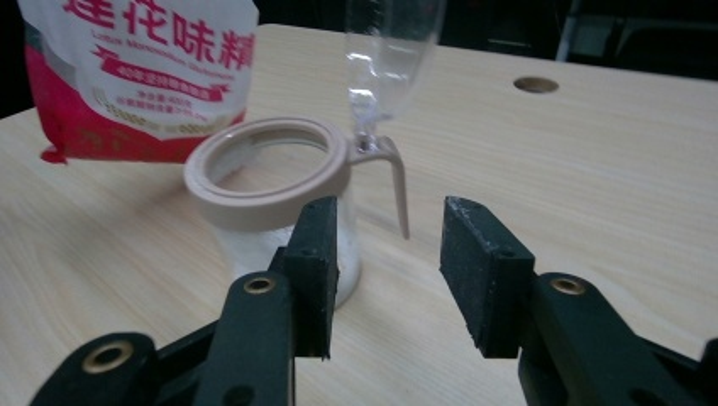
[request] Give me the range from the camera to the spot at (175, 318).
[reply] about 8.7 inches
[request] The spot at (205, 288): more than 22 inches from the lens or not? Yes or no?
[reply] no
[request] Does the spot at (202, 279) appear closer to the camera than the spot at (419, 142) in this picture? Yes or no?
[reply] yes
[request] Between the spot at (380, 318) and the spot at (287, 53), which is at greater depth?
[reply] the spot at (287, 53)
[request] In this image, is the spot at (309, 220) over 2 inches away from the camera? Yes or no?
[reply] yes
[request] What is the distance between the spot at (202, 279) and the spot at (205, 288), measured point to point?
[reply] about 0.3 inches
